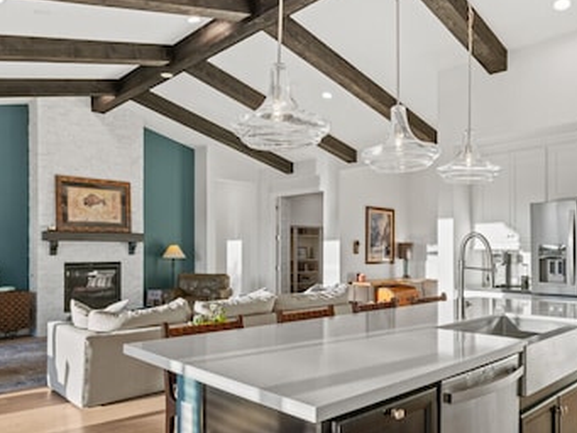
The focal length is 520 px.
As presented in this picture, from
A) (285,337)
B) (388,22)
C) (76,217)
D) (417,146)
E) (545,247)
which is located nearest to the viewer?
(285,337)

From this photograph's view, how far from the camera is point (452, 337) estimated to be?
2.12 metres

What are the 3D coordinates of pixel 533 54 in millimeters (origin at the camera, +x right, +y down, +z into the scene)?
(2279, -1489, 4734)

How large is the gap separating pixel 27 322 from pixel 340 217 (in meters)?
5.02

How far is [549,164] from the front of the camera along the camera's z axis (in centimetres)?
486

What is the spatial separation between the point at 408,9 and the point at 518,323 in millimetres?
3245

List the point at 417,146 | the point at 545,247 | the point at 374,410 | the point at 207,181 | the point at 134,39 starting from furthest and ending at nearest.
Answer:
the point at 207,181
the point at 134,39
the point at 545,247
the point at 417,146
the point at 374,410

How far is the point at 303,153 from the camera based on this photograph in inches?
384

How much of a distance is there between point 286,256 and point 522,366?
27.6 feet

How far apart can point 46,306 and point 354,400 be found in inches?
297

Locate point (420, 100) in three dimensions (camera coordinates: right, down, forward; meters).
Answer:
(1.75, -1.51, 6.84)

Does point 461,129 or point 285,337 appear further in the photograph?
point 461,129

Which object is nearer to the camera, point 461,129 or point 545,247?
point 545,247

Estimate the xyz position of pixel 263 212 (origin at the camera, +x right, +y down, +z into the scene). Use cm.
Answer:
(-46, -6, 1051)

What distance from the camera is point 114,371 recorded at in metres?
4.25

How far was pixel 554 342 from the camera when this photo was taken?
7.27ft

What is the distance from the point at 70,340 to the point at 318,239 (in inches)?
276

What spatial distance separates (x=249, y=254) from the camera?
34.1ft

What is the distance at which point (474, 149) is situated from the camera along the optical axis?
3.22m

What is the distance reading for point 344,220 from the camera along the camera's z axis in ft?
30.3

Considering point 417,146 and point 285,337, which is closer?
point 285,337

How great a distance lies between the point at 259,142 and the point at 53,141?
20.3 ft

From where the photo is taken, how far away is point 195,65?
661 cm
